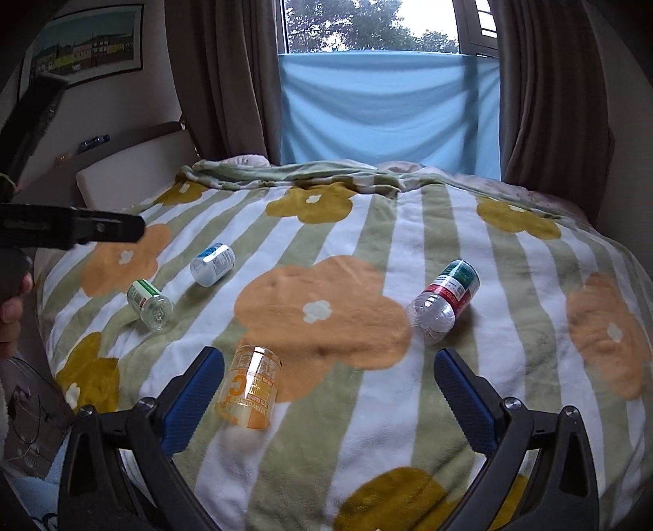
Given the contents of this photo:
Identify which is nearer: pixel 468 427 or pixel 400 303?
pixel 468 427

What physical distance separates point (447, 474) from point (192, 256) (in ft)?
2.042

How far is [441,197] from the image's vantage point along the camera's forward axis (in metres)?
0.585

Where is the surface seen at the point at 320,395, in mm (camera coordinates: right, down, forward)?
(-6, 131, 264)

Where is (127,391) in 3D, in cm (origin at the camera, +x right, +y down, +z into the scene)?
(-28.7, 16.2, 25.1)

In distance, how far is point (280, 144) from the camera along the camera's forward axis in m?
1.132

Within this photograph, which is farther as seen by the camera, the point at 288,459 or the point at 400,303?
the point at 400,303

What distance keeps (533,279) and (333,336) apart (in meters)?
0.389

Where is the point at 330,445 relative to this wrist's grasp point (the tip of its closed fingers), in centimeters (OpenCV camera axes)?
(0.3, 12.8, 8.1)

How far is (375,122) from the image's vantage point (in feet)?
3.285

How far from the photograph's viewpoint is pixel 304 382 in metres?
0.282

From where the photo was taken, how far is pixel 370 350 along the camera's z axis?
30.7cm

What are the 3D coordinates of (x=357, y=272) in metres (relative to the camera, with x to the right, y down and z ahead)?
(0.054, -0.012, 0.442)

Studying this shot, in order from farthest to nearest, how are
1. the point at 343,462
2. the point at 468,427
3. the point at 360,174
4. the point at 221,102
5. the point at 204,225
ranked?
the point at 221,102 → the point at 360,174 → the point at 204,225 → the point at 343,462 → the point at 468,427

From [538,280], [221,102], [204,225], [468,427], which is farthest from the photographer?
[221,102]

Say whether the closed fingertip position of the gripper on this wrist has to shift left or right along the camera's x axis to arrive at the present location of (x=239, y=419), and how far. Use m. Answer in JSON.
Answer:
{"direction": "left", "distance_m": 0.090}

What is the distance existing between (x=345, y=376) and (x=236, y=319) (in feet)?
0.631

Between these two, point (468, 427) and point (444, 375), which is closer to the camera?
point (468, 427)

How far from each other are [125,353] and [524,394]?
0.576 meters

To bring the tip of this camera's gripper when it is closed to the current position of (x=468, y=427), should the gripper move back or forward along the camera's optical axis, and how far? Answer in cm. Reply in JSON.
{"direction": "back", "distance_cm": 5.7}

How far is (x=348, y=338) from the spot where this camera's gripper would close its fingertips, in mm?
202

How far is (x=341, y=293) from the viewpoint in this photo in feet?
1.314

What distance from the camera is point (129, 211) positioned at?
66.8 centimetres

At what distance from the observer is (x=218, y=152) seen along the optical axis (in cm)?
110.9

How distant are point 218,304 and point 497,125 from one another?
1303 mm

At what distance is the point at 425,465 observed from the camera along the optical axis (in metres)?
0.176

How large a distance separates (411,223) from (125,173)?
112.4cm
